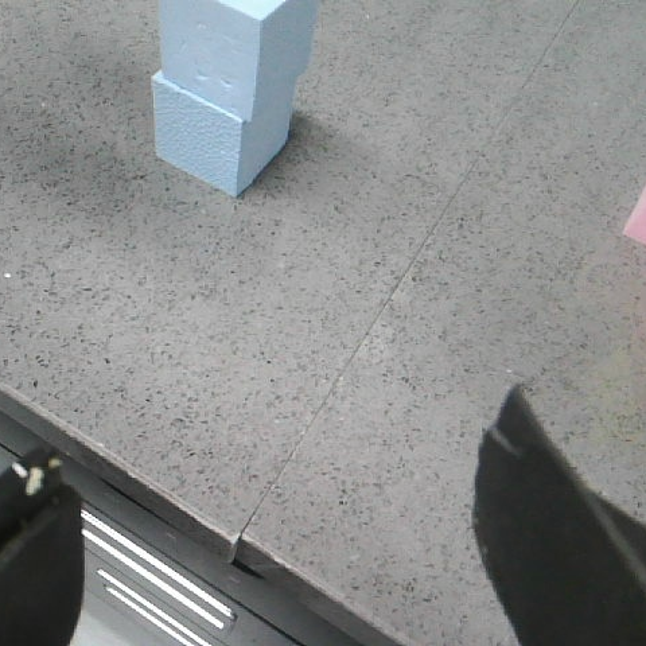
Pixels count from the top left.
Ignoring sideways offset, the blue block at (224, 148) is ahead of the fingertips along the gripper's pointing direction by 284 millimetres.
In the eye-in-hand camera, the up/down gap between the gripper's aim and the blue block at (224, 148) is 23 millimetres up.
The blue block at (224, 148) is positioned to the gripper's left.
